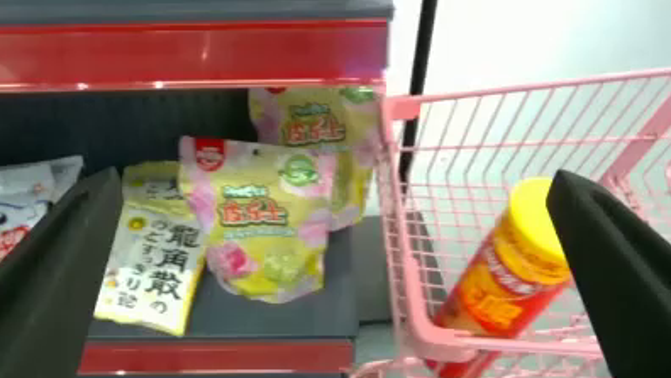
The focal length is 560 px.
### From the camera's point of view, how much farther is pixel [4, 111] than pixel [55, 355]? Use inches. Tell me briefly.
Pixel [4, 111] is 25.4 in farther back.

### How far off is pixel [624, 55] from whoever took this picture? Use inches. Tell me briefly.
That's 81.6 in.

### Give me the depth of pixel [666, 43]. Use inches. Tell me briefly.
Estimated at 83.9 in.

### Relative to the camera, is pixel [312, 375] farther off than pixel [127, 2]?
Yes

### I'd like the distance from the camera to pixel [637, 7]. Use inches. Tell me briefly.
Around 90.3 in.

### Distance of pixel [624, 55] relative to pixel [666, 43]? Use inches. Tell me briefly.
I get 7.6 in.

